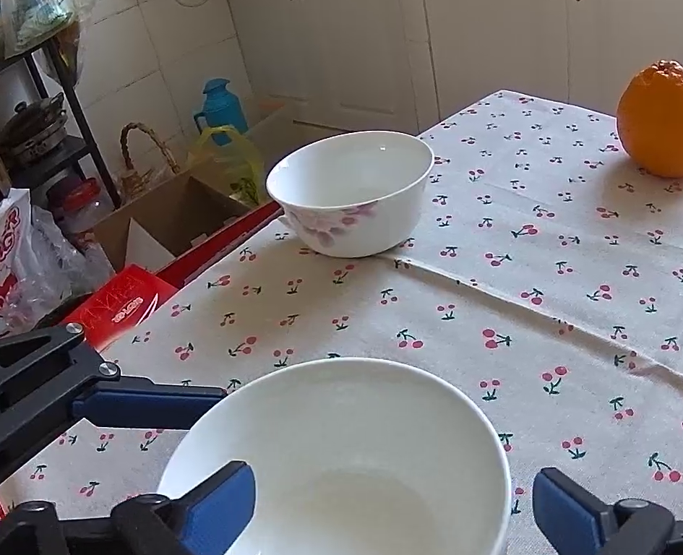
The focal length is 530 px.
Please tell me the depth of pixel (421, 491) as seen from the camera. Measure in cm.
About 15.4 cm.
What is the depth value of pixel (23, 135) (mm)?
About 1244 mm.
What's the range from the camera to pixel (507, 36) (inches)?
About 42.6 in.
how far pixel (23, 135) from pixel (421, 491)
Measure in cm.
About 148.2 cm.
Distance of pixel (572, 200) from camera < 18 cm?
No.
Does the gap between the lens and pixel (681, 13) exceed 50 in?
No.
